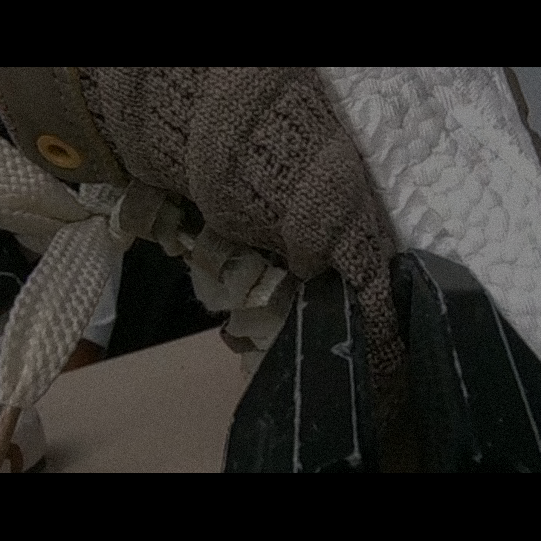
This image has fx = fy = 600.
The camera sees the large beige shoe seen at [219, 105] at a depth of 0.091 meters.
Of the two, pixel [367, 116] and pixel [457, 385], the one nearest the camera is pixel [457, 385].
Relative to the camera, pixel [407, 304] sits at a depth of 0.091 meters.
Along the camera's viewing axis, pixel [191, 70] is 0.092 meters out.
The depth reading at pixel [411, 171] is 0.095 meters.
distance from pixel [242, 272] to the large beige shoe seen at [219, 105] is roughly 0.035 meters
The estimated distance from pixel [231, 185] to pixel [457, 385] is 0.048 meters.
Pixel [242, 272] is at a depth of 0.114 meters.
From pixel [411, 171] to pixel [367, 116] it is 0.012 meters.
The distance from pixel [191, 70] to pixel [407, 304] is 0.049 meters.
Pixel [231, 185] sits 0.095 meters from the camera.
